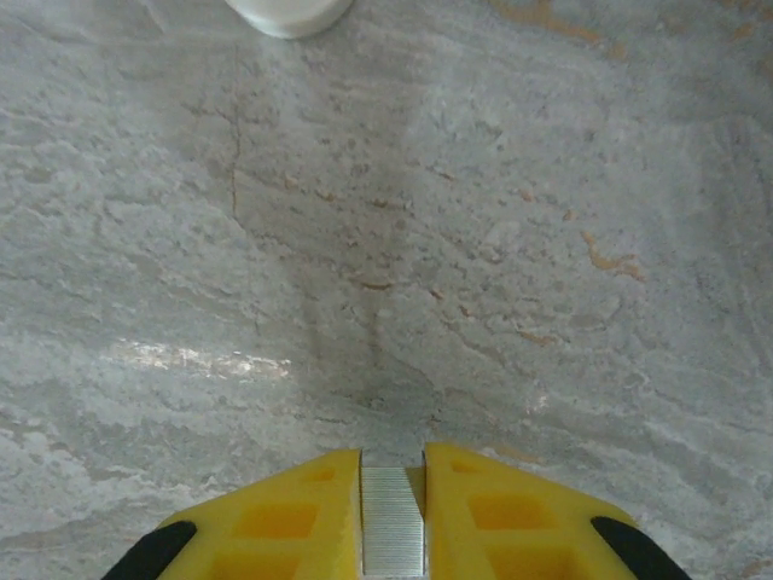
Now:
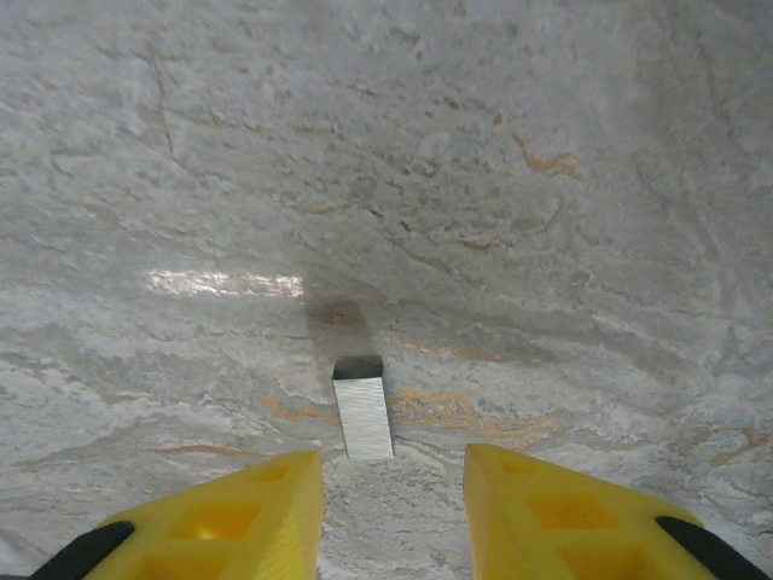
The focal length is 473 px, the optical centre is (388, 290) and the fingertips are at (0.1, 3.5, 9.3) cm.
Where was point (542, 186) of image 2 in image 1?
[605, 284]
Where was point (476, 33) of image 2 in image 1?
[555, 135]
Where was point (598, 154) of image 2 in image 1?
[660, 258]
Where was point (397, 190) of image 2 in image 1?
[461, 273]
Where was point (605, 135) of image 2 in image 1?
[669, 242]
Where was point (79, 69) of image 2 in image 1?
[158, 121]
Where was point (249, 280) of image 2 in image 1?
[288, 352]
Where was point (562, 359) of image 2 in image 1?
[609, 467]
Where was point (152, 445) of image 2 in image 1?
[133, 535]
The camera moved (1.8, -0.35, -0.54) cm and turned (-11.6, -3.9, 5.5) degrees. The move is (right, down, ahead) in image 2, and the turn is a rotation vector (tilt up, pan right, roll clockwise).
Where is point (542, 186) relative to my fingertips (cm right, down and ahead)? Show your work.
In image 1: (605, 284)
Lens distortion: small
Without the rotation = (605, 284) rotated by (11.6, 3.9, -5.5) degrees = (646, 161)
Disparity in x = 646 - 542 = 104 px
Pixels from centre = 646 - 388 = 258 px
Depth = (focal length · move right - pixels from centre · move ahead) / disparity = (473 · 1.8 - 258 · (-0.54)) / 104 = (851.4 - (-139.32)) / 104 = 990.72 / 104 = 9.5 cm
Right of the camera = (x - centre x) · depth / focal length = (542 - 388) · 9.5 / 473 = 3.1 cm
Down from the camera = (y - centre y) · depth / focal length = (186 - 290) · 9.5 / 473 = -2.1 cm
From the fingertips = (right, down, depth) - fingertips = (3.1, -2.1, 9.5) - (0.1, 3.5, 9.3) = (3.0, -5.6, 0.2) cm
Would the fingertips close on that exact spot? no
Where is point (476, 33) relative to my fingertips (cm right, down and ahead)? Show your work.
In image 1: (555, 135)
Lens distortion: small
Without the rotation = (555, 135) rotated by (11.6, 3.9, -5.5) degrees = (588, -6)
Disparity in x = 588 - 476 = 112 px
Pixels from centre = 588 - 388 = 200 px
Depth = (focal length · move right - pixels from centre · move ahead) / disparity = (473 · 1.8 - 200 · (-0.54)) / 112 = (851.4 - (-108)) / 112 = 959.4 / 112 = 8.6 cm
Right of the camera = (x - centre x) · depth / focal length = (476 - 388) · 8.6 / 473 = 1.6 cm
Down from the camera = (y - centre y) · depth / focal length = (33 - 290) · 8.6 / 473 = -4.7 cm
From the fingertips = (right, down, depth) - fingertips = (1.6, -4.7, 8.6) - (0.1, 3.5, 9.3) = (1.5, -8.2, -0.7) cm
Would the fingertips close on that exact spot? no
